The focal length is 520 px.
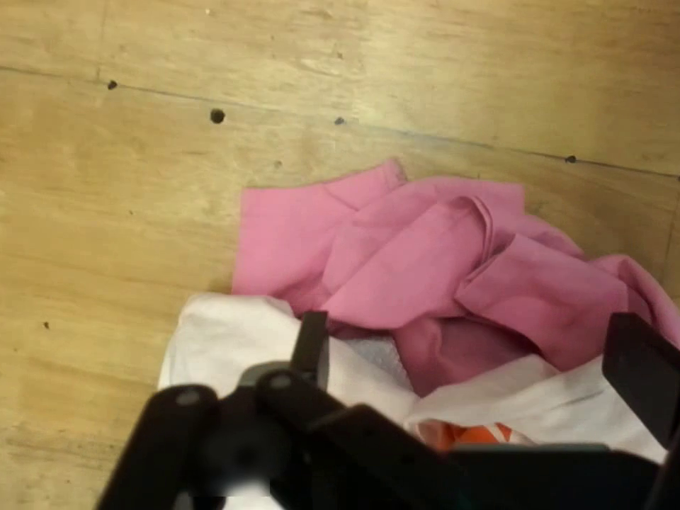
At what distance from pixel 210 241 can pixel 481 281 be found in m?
0.175

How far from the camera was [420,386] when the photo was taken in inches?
11.41

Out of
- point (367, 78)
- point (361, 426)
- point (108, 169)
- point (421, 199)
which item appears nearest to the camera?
point (361, 426)

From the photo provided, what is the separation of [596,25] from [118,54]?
29.6 cm

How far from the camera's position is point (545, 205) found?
315 mm

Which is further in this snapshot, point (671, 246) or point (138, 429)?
point (671, 246)

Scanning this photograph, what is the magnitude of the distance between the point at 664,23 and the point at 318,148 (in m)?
0.221

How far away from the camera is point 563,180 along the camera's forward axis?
1.024 feet

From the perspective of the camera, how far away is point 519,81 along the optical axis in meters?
0.312

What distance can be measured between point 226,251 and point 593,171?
0.235m

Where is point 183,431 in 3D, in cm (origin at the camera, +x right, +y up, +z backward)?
(-2.9, -3.3, -9.8)

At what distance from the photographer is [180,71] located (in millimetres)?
335

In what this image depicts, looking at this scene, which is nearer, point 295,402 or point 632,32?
point 295,402

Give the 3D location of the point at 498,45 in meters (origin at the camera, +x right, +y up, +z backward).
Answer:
(0.097, 0.128, -0.312)

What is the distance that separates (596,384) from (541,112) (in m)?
0.169

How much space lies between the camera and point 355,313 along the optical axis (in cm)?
27.9

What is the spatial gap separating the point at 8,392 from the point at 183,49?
0.838 feet

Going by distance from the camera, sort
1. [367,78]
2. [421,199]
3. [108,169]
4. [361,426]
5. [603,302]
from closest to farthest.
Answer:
[361,426], [603,302], [421,199], [367,78], [108,169]

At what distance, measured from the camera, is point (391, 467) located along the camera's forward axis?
8.2 centimetres

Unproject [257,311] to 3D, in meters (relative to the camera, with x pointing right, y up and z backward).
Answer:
(-0.047, -0.032, -0.299)

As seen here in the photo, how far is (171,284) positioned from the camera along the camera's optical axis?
0.345 meters

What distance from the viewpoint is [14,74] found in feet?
1.141

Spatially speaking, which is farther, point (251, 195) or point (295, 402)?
point (251, 195)
